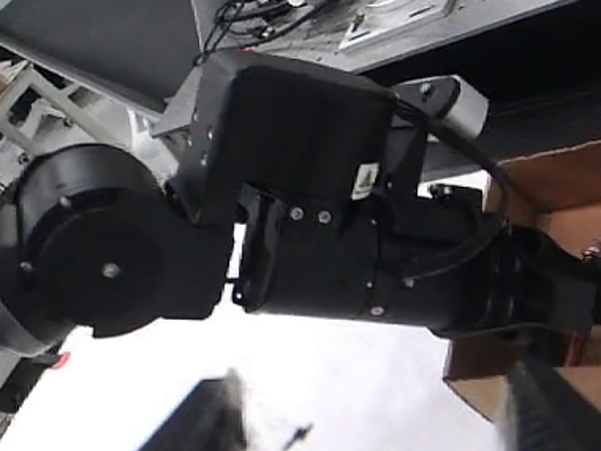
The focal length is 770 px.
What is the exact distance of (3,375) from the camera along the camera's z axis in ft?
7.815

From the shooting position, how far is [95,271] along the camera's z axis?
295 millimetres

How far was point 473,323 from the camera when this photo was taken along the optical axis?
33.7 centimetres

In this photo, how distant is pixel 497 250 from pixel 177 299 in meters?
0.136

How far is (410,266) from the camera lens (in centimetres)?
31.6

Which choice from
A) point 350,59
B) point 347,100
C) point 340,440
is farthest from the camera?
point 350,59

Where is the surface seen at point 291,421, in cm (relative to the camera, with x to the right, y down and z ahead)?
(-0.5, 13.2, 53.1)

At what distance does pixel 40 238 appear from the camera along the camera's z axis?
29.2cm

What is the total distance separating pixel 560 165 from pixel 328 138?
0.708ft

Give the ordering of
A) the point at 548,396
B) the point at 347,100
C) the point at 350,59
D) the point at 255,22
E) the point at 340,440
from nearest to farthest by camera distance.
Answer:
1. the point at 548,396
2. the point at 347,100
3. the point at 340,440
4. the point at 350,59
5. the point at 255,22

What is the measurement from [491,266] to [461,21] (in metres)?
0.304

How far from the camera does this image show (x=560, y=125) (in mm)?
543

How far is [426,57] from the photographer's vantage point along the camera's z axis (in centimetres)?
60.4

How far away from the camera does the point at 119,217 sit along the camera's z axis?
29.0 centimetres

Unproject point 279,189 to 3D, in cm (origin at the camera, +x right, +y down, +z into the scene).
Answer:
(-0.8, -1.4, 29.3)

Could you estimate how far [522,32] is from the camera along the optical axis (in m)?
0.543

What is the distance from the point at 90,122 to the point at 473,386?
86.56 inches

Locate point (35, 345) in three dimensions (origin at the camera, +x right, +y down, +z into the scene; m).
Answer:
(-0.102, 0.046, 0.313)

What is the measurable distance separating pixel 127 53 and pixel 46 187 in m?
1.076

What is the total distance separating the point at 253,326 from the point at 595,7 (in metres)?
0.350

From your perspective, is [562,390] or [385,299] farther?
[385,299]

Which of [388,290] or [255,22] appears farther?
[255,22]

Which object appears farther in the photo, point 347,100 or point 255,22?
point 255,22
